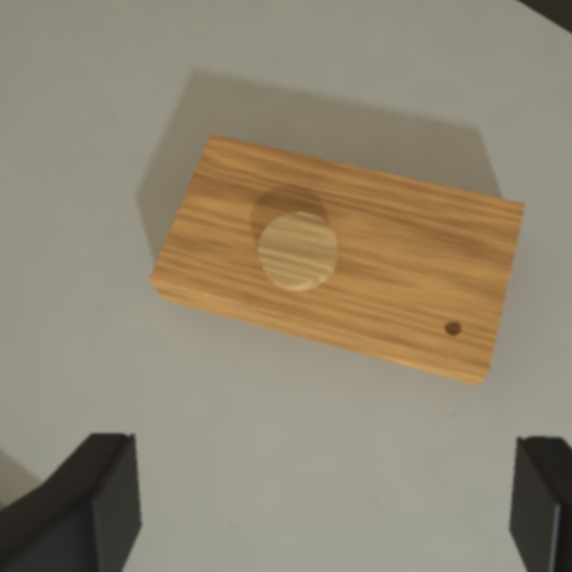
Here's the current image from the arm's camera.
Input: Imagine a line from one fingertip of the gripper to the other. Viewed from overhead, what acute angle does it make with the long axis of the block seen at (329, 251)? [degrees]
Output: 16
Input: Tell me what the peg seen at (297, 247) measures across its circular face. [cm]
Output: 3.8
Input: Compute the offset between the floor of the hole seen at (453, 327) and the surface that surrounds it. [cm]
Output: 0.6
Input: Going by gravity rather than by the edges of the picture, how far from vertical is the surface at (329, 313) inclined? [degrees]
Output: 90
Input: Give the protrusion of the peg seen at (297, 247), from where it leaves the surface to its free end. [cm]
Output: 0.9
